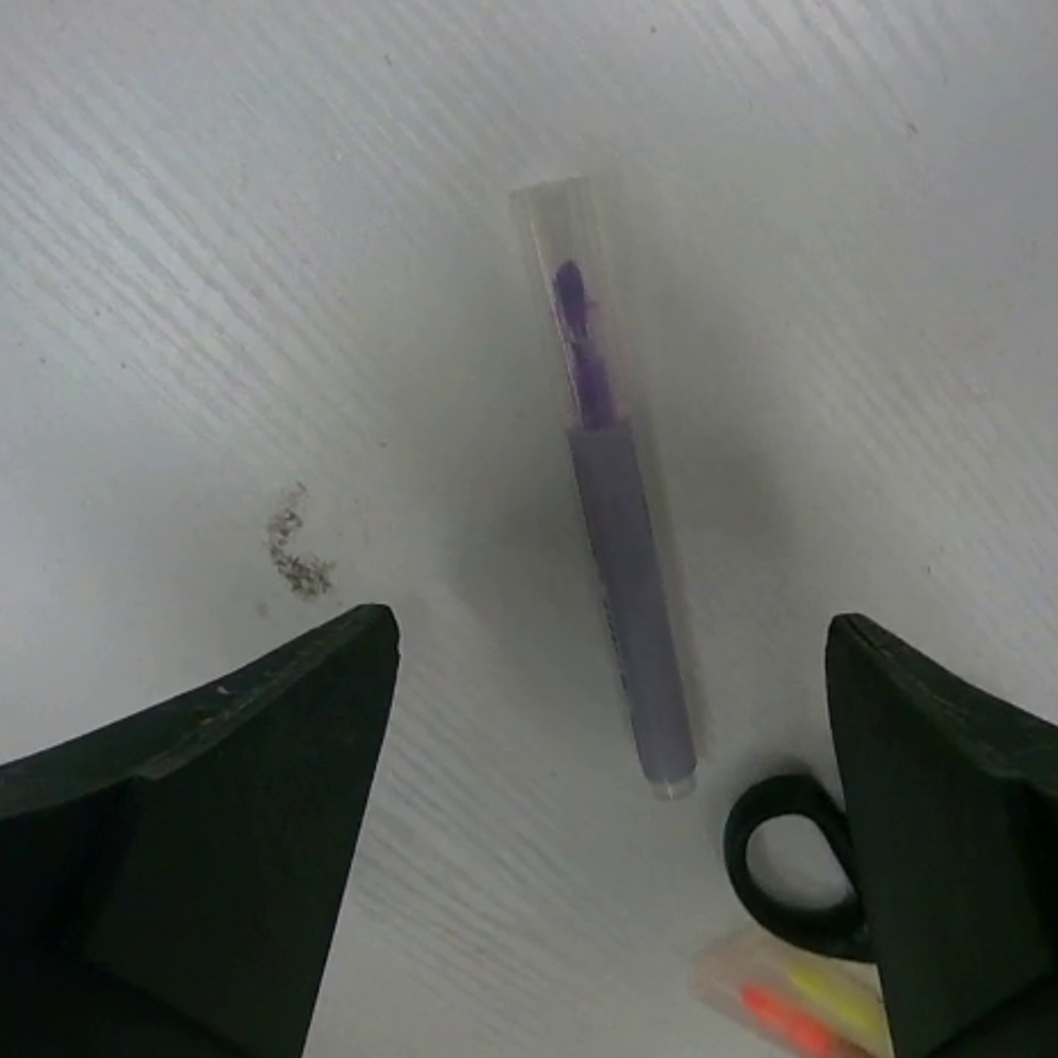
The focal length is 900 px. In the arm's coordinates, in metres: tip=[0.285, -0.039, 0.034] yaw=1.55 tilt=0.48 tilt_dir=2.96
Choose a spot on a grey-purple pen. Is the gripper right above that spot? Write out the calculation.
Grey-purple pen: at (614, 580)
Spot straight below the gripper: (601, 583)
Error right in the picture ~ 0.002 m
Error up in the picture ~ 0.001 m
Picture right, in the arm's axes = (cos(yaw), sin(yaw)) = (cos(1.55), sin(1.55)) = (0.021, 1.000)
Picture up, in the arm's axes = (-sin(yaw), cos(yaw)) = (-1.000, 0.021)
Move = error right * picture right + error up * picture up = 0.002 * (0.021, 1.000) + 0.001 * (-1.000, 0.021) = (-0.001, 0.002) m
Goal = tip + move = (0.285, -0.039) + (-0.001, 0.002) = (0.284, -0.037) m
Length of the move = sqrt((-0.001)**2 + 0.002**2) = 0.002 m
Lined up (within 0.02 m)? 0.002 < 0.02, so yes
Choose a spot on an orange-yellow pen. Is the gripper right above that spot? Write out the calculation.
Orange-yellow pen: at (808, 1018)
Spot straight below the gripper: (601, 583)
Error right in the picture ~ 0.048 m
Error up in the picture ~ -0.119 m
Picture right, in the arm's axes = (cos(yaw), sin(yaw)) = (cos(1.55), sin(1.55)) = (0.021, 1.000)
Picture up, in the arm's axes = (-sin(yaw), cos(yaw)) = (-1.000, 0.021)
Move = error right * picture right + error up * picture up = 0.048 * (0.021, 1.000) + (-0.119) * (-1.000, 0.021) = (0.120, 0.046) m
Goal = tip + move = (0.285, -0.039) + (0.120, 0.046) = (0.405, 0.007) m
Length of the move = sqrt(0.120**2 + 0.046**2) = 0.129 m
Lined up (within 0.02 m)? 0.129 >= 0.02, so no
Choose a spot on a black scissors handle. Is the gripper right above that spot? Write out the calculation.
Black scissors handle: at (796, 865)
Spot straight below the gripper: (601, 583)
Error right in the picture ~ 0.044 m
Error up in the picture ~ -0.075 m
Picture right, in the arm's axes = (cos(yaw), sin(yaw)) = (cos(1.55), sin(1.55)) = (0.021, 1.000)
Picture up, in the arm's axes = (-sin(yaw), cos(yaw)) = (-1.000, 0.021)
Move = error right * picture right + error up * picture up = 0.044 * (0.021, 1.000) + (-0.075) * (-1.000, 0.021) = (0.076, 0.042) m
Goal = tip + move = (0.285, -0.039) + (0.076, 0.042) = (0.361, 0.003) m
Length of the move = sqrt(0.076**2 + 0.042**2) = 0.087 m
Lined up (within 0.02 m)? 0.087 >= 0.02, so no
